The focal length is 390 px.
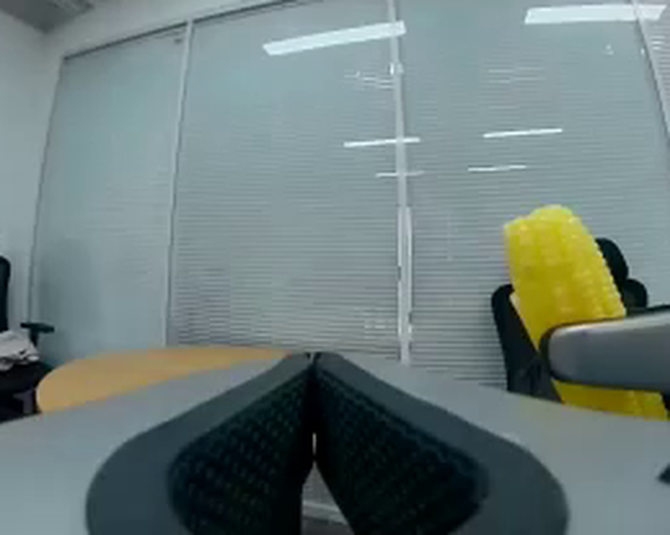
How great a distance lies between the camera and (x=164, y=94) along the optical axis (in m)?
1.778

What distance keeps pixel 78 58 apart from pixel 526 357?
9.457 feet

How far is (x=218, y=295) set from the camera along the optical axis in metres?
1.717

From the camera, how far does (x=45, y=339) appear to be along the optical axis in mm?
2054

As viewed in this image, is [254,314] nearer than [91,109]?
Yes

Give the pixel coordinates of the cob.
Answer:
(570, 295)

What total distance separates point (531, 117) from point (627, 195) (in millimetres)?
471

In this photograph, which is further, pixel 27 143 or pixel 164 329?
pixel 27 143

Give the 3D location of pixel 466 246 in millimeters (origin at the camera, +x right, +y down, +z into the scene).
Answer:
(493, -66, 1439)

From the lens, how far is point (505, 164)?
1.386 m

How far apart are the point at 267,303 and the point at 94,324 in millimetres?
1054

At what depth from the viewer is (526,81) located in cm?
134.3

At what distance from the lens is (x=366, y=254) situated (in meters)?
1.540

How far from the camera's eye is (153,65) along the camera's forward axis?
179.6 centimetres

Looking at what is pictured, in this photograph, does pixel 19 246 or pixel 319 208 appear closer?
pixel 319 208

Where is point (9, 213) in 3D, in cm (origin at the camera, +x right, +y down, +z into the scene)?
(-200.5, -23.1, 196.1)

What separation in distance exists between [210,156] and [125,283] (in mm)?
796

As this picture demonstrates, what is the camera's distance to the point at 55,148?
200.4 centimetres
